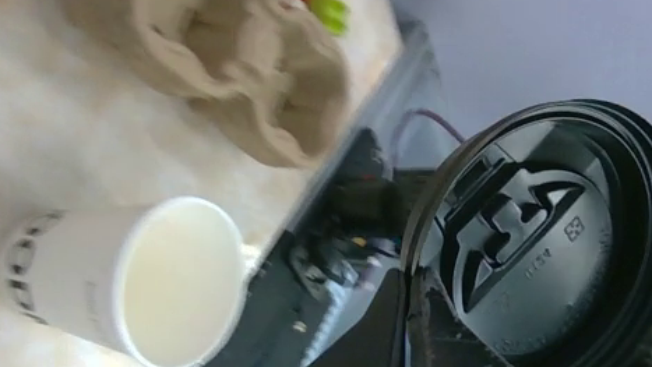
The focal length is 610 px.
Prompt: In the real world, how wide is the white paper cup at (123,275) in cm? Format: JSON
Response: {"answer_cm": 7.2}

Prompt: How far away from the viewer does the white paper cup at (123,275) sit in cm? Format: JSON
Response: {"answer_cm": 27.5}

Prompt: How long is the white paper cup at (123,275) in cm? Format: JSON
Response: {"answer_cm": 13.0}

